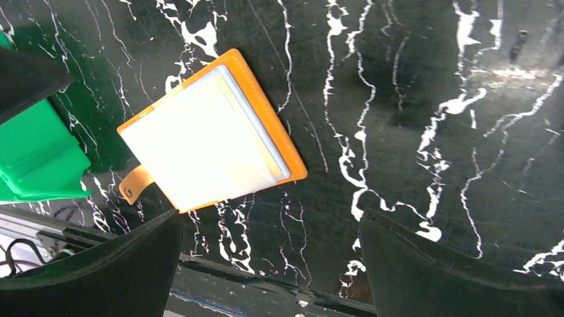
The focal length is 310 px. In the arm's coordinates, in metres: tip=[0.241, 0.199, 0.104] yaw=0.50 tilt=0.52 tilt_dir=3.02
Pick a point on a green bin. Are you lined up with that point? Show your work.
Green bin: at (29, 161)
Going straight down, the gripper lands at: (323, 138)
Gap right in the picture: about -0.259 m
Gap up in the picture: about -0.048 m
Picture right, in the arm's axes = (cos(yaw), sin(yaw)) = (cos(0.50), sin(0.50)) = (0.878, 0.479)
Picture up, in the arm's axes = (-sin(yaw), cos(yaw)) = (-0.479, 0.878)
Move = gap right * picture right + gap up * picture up = -0.259 * (0.878, 0.479) + (-0.048) * (-0.479, 0.878) = (-0.204, -0.166) m
New position = tip + move = (0.241, 0.199) + (-0.204, -0.166) = (0.037, 0.033) m
Length of the move = sqrt((-0.204)^2 + (-0.166)^2) = 0.263 m
Lined up (within 0.02 m)? 0.263 >= 0.02, so no
